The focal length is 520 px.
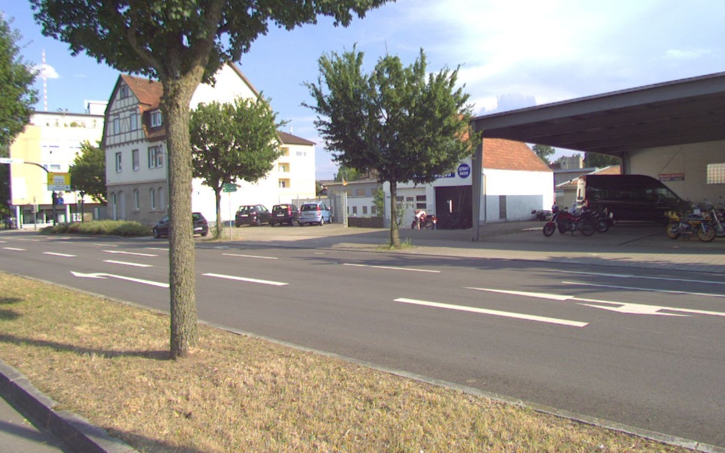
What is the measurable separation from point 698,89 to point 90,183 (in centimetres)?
4944

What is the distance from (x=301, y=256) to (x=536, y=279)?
916cm

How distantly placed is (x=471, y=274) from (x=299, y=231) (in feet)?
70.3

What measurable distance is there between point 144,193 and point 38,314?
34243 mm

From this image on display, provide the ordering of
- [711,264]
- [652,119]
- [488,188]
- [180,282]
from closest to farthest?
[180,282] → [711,264] → [652,119] → [488,188]

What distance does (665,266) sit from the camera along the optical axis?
1234 cm

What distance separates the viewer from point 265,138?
2635 cm

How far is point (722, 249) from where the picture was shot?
15.2 metres

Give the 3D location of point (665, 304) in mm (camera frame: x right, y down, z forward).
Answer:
(4506, 1126, 7644)

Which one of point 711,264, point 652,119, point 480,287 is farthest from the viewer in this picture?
point 652,119

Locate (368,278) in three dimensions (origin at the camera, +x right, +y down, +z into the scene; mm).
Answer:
(146, 1118, 11467)

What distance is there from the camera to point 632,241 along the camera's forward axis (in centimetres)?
1890

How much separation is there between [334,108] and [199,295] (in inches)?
455

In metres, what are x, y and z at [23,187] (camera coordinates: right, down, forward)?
(-42.93, -4.78, 66.79)

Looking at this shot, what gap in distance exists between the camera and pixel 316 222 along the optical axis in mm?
34011

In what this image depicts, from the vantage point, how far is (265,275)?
12.6 m

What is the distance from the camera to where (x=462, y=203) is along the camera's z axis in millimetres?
36588

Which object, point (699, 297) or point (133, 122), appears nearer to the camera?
point (699, 297)

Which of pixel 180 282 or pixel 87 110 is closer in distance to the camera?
pixel 180 282

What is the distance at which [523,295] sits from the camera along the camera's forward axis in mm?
8739

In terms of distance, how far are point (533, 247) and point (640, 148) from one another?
57.3 feet

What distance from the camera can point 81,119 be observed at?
71575 millimetres

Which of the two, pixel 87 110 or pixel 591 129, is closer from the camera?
pixel 591 129
